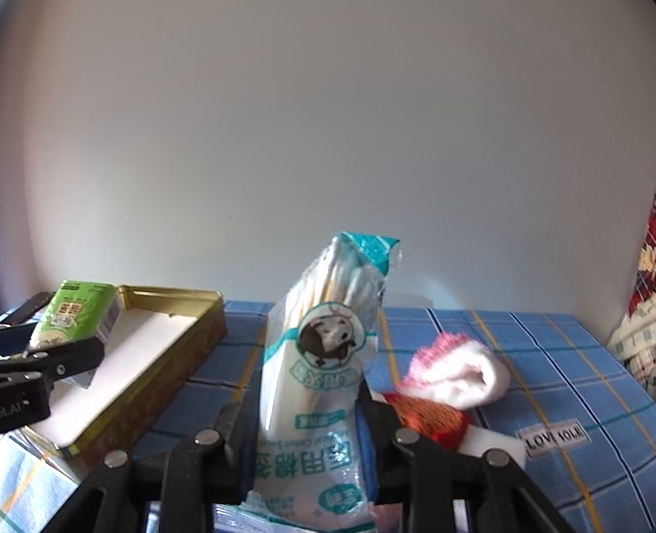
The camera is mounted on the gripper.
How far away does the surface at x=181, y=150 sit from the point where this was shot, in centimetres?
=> 40.7 centimetres
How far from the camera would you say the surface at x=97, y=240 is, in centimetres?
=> 44.8 centimetres
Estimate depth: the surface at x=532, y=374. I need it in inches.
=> 11.7 inches
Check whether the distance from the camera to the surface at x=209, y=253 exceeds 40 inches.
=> no
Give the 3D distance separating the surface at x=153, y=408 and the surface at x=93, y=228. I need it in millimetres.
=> 406 millimetres
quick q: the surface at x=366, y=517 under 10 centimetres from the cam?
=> yes
